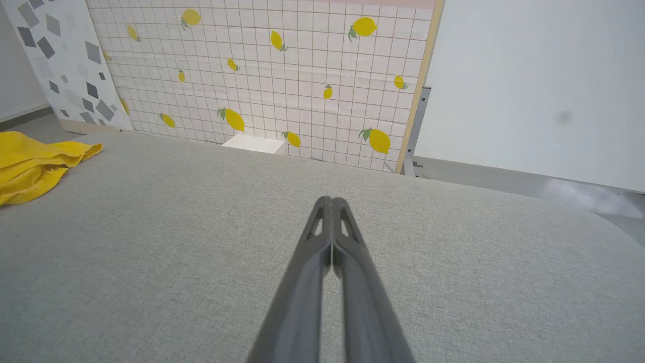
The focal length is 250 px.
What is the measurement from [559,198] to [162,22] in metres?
1.74

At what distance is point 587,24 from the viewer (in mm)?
727

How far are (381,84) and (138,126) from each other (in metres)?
1.14

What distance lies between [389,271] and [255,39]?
2.827 ft

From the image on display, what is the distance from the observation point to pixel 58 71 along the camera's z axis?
1.10 metres

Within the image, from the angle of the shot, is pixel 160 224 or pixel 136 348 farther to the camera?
pixel 160 224

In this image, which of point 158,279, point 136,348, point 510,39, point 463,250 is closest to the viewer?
point 136,348

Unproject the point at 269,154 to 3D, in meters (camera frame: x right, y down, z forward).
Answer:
(-0.102, -0.051, 0.478)

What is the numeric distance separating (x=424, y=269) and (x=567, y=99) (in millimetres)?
1041

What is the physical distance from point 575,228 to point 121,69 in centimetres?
149.5

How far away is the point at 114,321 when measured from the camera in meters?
0.21

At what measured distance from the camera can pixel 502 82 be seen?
877 millimetres

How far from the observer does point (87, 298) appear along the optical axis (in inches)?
8.70

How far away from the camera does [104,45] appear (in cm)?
97.3

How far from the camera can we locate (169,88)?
1017 mm

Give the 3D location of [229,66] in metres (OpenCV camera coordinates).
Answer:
(-0.344, -0.419, 0.905)

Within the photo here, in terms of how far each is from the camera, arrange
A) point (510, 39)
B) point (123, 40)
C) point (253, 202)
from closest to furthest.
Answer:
point (253, 202) → point (510, 39) → point (123, 40)

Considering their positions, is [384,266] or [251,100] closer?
[384,266]

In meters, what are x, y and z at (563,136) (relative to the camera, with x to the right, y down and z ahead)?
(0.920, -0.169, 0.919)

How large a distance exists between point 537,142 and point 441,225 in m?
0.96

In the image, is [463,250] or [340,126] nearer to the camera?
[463,250]

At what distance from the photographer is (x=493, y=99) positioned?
91.5cm

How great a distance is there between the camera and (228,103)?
0.99m
